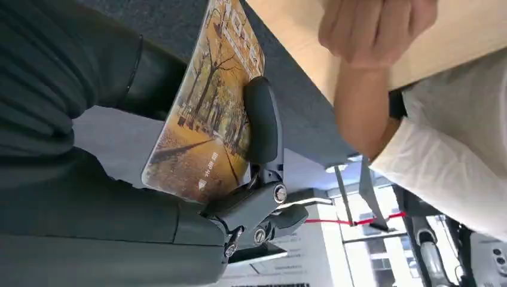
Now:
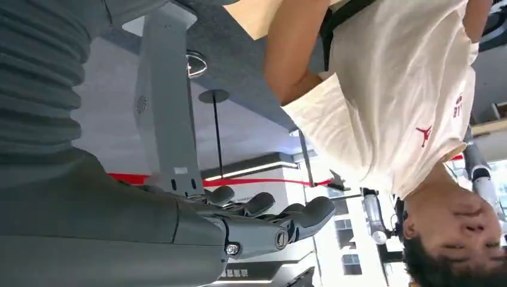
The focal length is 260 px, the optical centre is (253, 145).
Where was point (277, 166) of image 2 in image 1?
[311, 202]
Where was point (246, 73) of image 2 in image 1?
[287, 115]
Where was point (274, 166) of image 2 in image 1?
[309, 202]
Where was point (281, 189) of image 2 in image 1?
[316, 227]
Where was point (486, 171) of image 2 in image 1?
out of view
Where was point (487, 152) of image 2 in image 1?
out of view
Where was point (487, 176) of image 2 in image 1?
out of view
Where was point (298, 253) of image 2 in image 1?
out of view
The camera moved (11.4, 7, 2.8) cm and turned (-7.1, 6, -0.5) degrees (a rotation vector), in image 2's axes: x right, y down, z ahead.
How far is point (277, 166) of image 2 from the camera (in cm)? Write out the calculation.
Match in image 1: (311, 202)
Lens distortion: small
Without the rotation = (311, 202) rotated by (7.1, -6, 0.5) degrees = (282, 169)
Disparity in x = 282 - 277 = 5 px, too small to triangulate
Estimated depth ~ 528.2 cm
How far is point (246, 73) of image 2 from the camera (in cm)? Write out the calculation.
Match in image 1: (287, 115)
Lens distortion: small
Without the rotation = (287, 115) rotated by (7.1, -6, 0.5) degrees = (260, 82)
Disparity in x = 260 - 246 = 14 px
Pixels from centre = 260 - 253 = 7 px
Depth = (focal length * move right - pixels from centre * move ahead) / disparity = (260 * 11.4 - 7 * 2.8) / 14 = (2964 - 19.6) / 14 = 2944.4 / 14 = 210.3 cm
